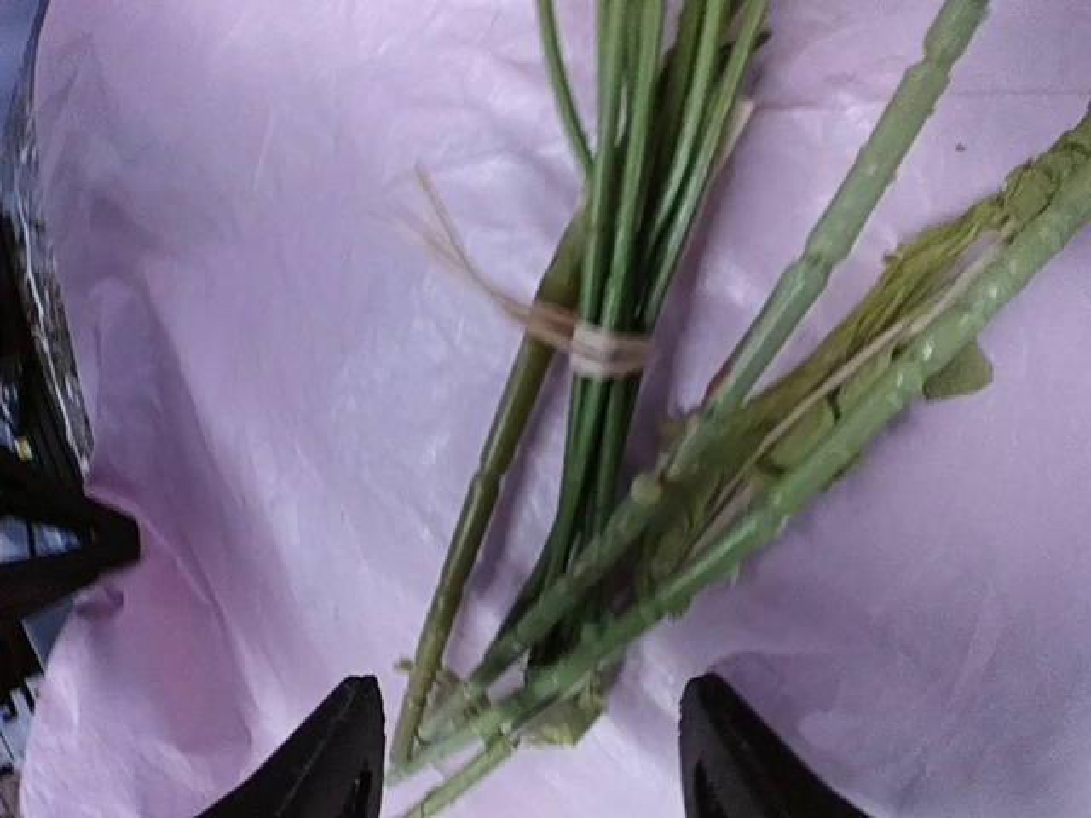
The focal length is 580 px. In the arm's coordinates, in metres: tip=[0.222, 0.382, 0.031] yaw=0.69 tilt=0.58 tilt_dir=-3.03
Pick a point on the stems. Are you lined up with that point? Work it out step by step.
Stems: pixel (614, 256)
Going straight down, the gripper lands at: (563, 673)
Offset right in the image: about 0.011 m
Offset up in the image: about 0.075 m
Image right, in the arm's axes = (cos(yaw), sin(yaw)) = (cos(0.69), sin(0.69)) = (0.771, 0.637)
Image up, in the arm's axes = (-sin(yaw), cos(yaw)) = (-0.637, 0.771)
Move = offset right * image right + offset up * image up = 0.011 * (0.771, 0.637) + 0.075 * (-0.637, 0.771) = (-0.039, 0.065) m
Goal = tip + move = (0.222, 0.382) + (-0.039, 0.065) = (0.183, 0.447) m
Distance to move = sqrt((-0.039)^2 + 0.065^2) = 0.076 m
Lined up (within 0.02 m)? 0.076 >= 0.02, so no
